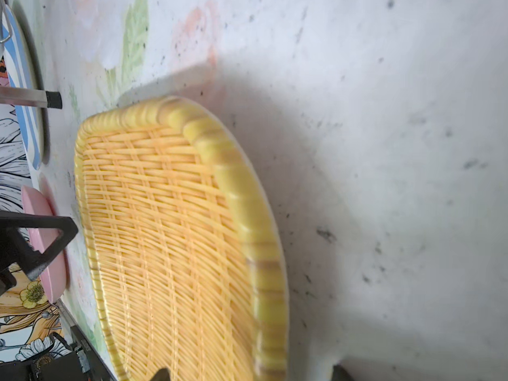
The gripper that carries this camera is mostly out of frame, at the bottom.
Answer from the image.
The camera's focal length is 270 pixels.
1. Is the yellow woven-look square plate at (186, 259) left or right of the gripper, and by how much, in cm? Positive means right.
-3.3
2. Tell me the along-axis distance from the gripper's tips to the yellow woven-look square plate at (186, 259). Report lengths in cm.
4.9
